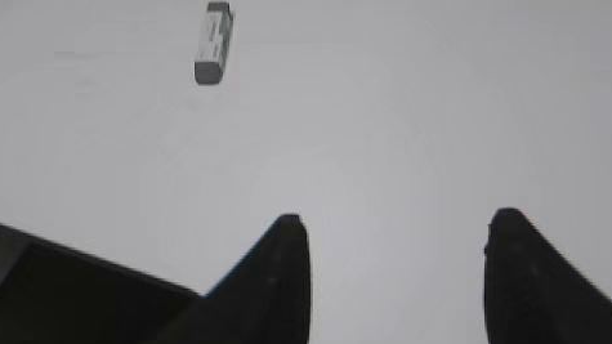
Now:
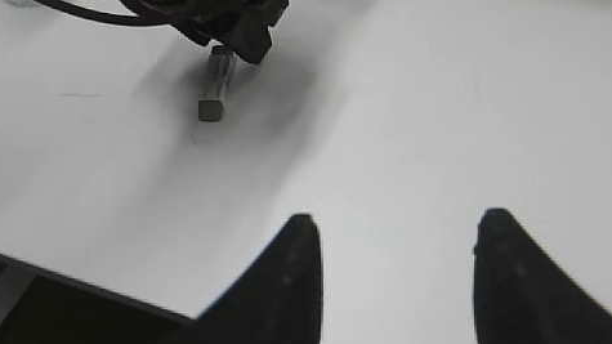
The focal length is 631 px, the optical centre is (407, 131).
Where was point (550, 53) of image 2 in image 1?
[560, 11]
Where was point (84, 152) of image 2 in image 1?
[77, 114]
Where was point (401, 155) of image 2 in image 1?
[403, 119]
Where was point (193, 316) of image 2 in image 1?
[193, 284]
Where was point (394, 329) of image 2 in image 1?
[396, 299]
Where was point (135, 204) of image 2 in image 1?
[131, 168]
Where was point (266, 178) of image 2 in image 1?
[264, 143]
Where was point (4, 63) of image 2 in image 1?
out of view
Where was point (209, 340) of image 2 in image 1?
on the gripper
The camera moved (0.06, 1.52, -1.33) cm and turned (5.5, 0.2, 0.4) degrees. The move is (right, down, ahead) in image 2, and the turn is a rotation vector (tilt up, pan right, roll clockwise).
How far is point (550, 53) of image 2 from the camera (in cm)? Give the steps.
Same point in image 1: (560, 11)
Lens distortion: small
With the camera's turn undone = (560, 11) rotated by (-5.5, -0.2, -0.4) degrees = (555, 72)
Disparity in y = 72 − 53 = 19 px
Pixels from centre = 72 − 131 = -59 px
Depth = (focal length × move down − pixels from centre × move ahead) ÷ disparity = (631 × 1.52 − (-59) × (-1.33)) ÷ 19 = (959.12 − 78.47) ÷ 19 = 880.65 ÷ 19 = 46.4 cm
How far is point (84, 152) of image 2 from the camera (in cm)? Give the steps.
Same point in image 1: (77, 114)
Lens distortion: small
With the camera's turn undone = (77, 114) rotated by (-5.5, -0.2, -0.4) degrees = (74, 177)
Disparity in y = 177 − 152 = 25 px
Pixels from centre = 177 − 131 = 46 px
Depth = (focal length × move down − pixels from centre × move ahead) ÷ disparity = (631 × 1.52 − 46 × (-1.33)) ÷ 25 = (959.12 − (-61.18)) ÷ 25 = 1020.3 ÷ 25 = 40.8 cm
